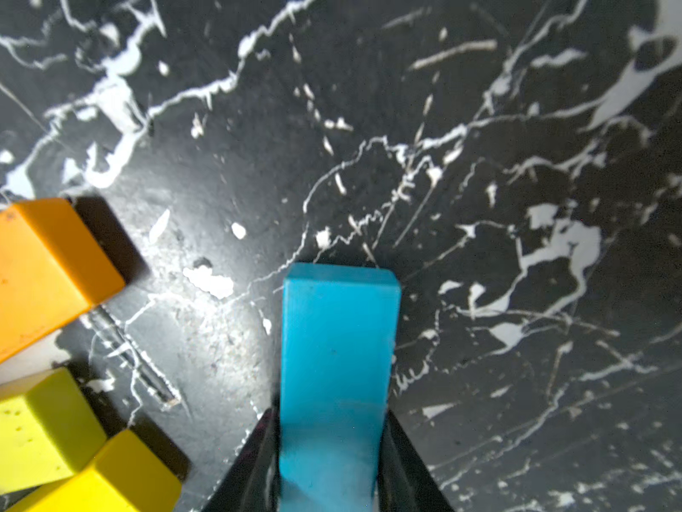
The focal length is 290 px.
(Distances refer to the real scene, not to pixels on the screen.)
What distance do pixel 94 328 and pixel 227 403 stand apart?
4.7cm

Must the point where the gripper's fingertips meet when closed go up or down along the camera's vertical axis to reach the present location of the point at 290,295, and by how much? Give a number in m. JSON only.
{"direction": "up", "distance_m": 0.043}

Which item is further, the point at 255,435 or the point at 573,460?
the point at 573,460

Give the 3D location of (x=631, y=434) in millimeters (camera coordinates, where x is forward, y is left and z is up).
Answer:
(101, -98, -56)

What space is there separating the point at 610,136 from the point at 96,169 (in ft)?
0.449

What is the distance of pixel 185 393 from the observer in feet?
0.302

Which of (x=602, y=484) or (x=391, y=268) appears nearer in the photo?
(x=391, y=268)

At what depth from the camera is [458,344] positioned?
9.1cm

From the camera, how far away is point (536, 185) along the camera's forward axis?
0.262 feet

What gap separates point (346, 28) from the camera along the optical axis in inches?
2.74

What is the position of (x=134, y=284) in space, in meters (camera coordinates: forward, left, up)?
(0.083, 0.062, -0.008)

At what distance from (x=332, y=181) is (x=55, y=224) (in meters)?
0.072

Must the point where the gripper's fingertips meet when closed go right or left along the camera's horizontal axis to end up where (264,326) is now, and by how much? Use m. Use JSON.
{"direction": "left", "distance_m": 0.020}

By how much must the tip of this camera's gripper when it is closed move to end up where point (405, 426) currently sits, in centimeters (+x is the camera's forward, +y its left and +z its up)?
(0.3, -2.5, -0.2)

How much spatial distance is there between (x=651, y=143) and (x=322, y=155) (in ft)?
0.280

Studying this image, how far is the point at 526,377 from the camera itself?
9.4 centimetres

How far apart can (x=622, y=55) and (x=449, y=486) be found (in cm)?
13.0

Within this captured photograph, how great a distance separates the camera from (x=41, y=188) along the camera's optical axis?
77 mm

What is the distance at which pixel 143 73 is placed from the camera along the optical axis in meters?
0.070

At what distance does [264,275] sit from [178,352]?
0.037 metres

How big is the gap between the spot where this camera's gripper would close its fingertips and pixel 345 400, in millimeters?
26

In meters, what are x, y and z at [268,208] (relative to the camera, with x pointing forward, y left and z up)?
(0.079, 0.020, 0.012)

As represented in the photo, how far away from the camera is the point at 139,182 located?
77mm

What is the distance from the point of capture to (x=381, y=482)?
0.275 feet

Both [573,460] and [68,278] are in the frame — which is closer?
[68,278]
